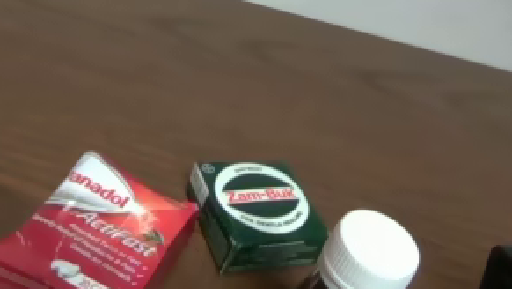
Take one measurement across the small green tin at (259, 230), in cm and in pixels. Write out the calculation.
Physical span ≈ 6.7 cm
Endpoints: (252, 161), (263, 268)
Apparent span = √((263 - 252)² + (268 - 161)²) = 108 px
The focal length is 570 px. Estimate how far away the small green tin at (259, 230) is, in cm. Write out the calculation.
Distance = focal length · physical span / apparent span = 570 · 6.7 / 108 = 35.4 cm
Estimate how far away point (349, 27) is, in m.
0.651
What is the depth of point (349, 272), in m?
0.191
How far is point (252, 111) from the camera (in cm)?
46.1
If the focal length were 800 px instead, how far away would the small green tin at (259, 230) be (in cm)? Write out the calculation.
Distance = focal length · physical span / apparent span = 800 · 6.7 / 108 = 49.6 cm
